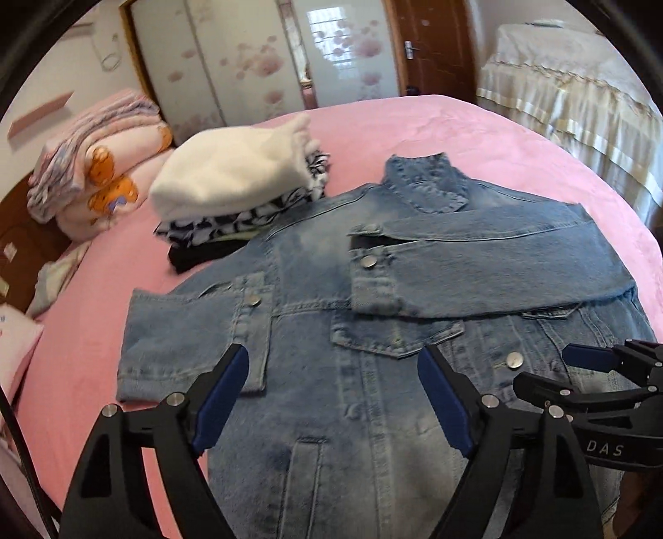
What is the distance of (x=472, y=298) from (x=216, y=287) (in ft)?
0.96

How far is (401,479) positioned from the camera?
135 millimetres

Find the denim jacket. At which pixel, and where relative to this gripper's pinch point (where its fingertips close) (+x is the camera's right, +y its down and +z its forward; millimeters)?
(373, 332), offset (38, 11, 94)

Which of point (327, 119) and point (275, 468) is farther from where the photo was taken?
point (327, 119)

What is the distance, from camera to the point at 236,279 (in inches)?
12.01

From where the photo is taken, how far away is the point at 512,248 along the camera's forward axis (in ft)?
0.85

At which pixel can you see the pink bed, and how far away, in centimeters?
[477,137], 53.1 centimeters

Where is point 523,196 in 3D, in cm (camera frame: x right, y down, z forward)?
(32.5, -14.5, 32.5)

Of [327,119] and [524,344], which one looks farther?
[327,119]

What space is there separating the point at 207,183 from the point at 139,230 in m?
0.44

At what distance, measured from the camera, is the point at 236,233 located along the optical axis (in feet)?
1.25

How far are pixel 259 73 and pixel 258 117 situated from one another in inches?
14.31

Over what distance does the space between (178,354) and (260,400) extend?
11.9 cm

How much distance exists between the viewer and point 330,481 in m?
0.14

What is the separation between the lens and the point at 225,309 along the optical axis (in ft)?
0.89

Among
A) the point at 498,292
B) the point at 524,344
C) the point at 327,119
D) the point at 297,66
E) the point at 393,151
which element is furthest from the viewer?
the point at 297,66

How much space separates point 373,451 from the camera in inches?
6.10

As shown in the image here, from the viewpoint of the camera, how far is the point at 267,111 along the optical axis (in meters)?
1.57

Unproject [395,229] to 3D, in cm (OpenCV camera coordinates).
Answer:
(7.9, -6.4, 30.4)
